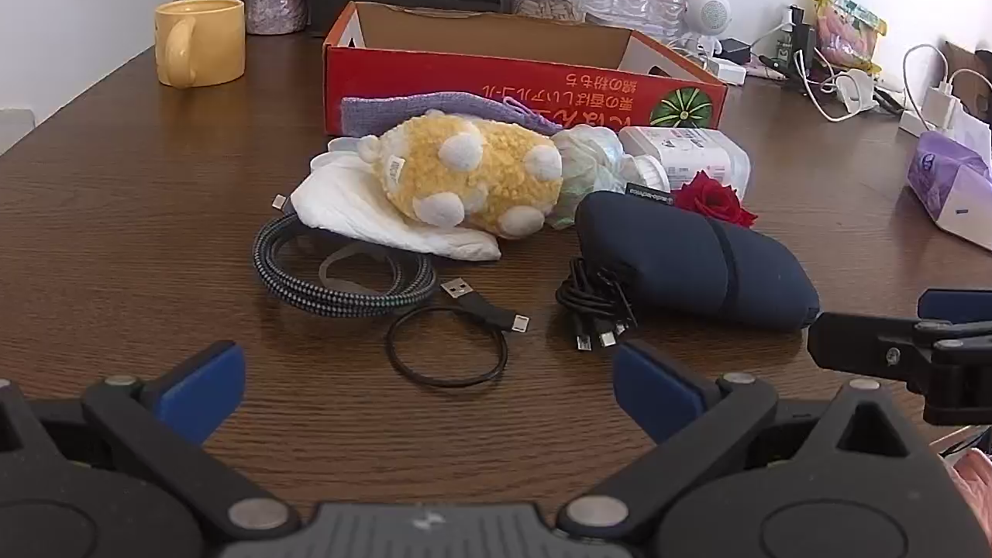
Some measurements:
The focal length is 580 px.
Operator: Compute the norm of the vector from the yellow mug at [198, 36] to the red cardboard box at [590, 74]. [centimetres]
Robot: 35.8 centimetres
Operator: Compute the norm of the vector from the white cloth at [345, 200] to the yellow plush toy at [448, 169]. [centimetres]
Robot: 5.1 centimetres
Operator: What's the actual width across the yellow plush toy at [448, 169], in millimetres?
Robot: 54 millimetres
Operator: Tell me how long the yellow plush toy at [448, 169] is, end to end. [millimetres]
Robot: 106 millimetres
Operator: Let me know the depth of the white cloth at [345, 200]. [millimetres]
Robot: 273 millimetres
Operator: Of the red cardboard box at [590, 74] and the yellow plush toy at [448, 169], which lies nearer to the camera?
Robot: the yellow plush toy
